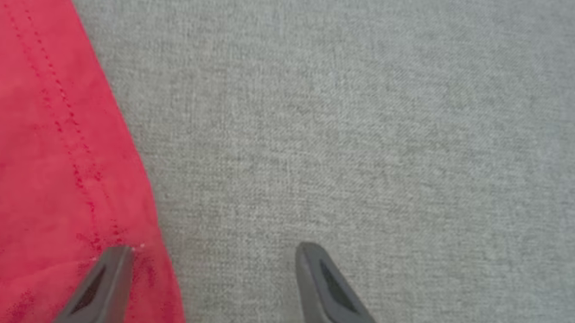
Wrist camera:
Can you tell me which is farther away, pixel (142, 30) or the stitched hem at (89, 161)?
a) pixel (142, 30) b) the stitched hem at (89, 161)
a)
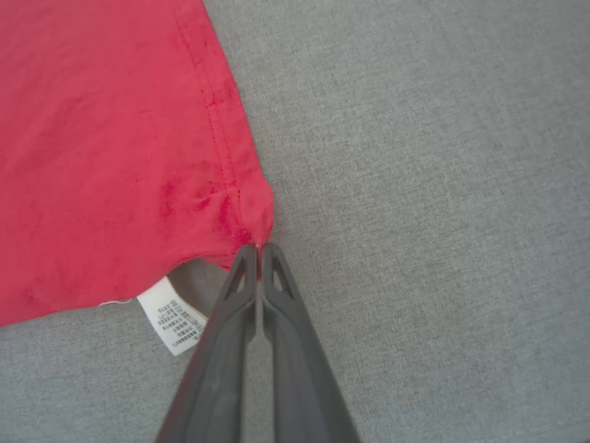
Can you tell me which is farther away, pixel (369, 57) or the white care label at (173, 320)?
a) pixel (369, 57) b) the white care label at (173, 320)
a)
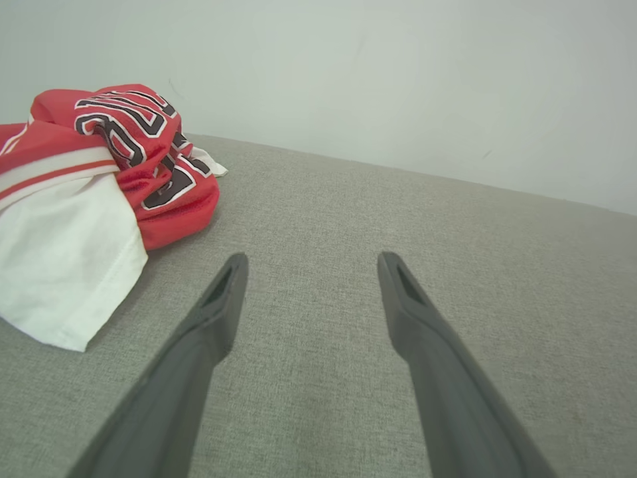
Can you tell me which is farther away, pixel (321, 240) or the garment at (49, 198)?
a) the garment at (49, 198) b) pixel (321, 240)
b)
